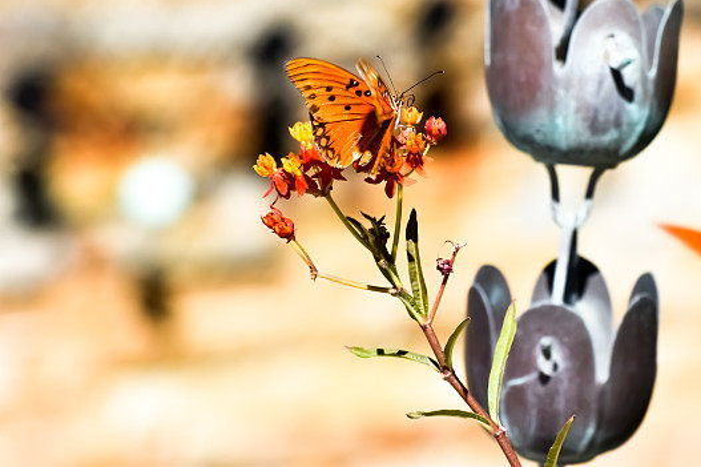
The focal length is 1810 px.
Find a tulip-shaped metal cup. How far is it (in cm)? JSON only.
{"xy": [567, 362], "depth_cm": 70.7}
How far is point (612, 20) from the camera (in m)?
0.690
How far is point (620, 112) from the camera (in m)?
0.692
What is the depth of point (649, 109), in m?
0.697
